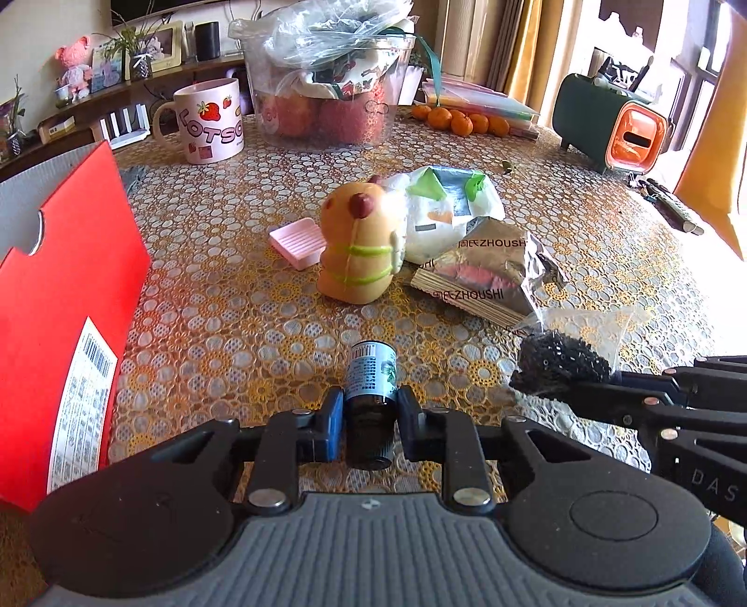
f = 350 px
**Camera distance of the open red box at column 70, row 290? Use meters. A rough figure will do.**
That's 0.13m.

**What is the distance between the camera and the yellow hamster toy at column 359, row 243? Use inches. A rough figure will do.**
It's about 7in away.

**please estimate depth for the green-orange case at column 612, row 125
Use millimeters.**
375mm, roughly.

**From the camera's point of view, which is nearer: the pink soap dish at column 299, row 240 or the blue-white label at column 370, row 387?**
The blue-white label, it seems.

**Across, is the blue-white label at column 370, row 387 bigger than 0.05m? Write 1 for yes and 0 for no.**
0

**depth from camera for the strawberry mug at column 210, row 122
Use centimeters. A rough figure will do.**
About 32cm.

